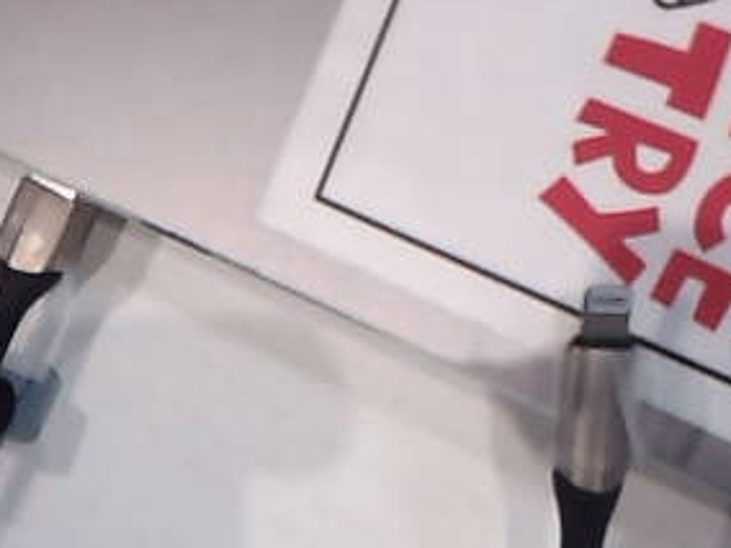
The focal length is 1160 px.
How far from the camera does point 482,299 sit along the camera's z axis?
165 mm

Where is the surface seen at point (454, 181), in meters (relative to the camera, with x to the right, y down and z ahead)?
(0.013, -0.013, 0.169)

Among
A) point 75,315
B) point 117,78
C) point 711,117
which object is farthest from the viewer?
point 75,315

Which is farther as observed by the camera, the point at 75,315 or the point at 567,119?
the point at 75,315

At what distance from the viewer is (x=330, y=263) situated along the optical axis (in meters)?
0.176

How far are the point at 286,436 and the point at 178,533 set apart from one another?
0.027m

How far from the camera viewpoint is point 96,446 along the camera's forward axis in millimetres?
216

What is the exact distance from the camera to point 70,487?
21.7 centimetres

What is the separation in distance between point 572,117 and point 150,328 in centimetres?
9.1

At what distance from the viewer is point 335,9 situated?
18.0 cm

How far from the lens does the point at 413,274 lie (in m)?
0.170

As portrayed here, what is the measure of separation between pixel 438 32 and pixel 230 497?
87 mm

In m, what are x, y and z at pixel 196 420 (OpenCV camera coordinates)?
(-0.029, 0.026, 0.207)

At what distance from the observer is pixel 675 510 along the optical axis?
170 mm

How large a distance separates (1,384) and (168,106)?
2.51 inches

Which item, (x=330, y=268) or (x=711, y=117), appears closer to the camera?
(x=711, y=117)

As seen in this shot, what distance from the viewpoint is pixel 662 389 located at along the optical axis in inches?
6.03

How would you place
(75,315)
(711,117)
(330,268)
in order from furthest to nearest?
(75,315), (330,268), (711,117)

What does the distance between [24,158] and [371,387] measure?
0.071 meters

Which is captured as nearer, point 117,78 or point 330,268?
point 330,268

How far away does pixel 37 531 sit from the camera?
0.219 metres

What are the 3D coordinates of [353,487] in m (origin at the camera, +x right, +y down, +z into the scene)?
(-0.002, 0.035, 0.192)

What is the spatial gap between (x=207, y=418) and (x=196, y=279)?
2.5cm
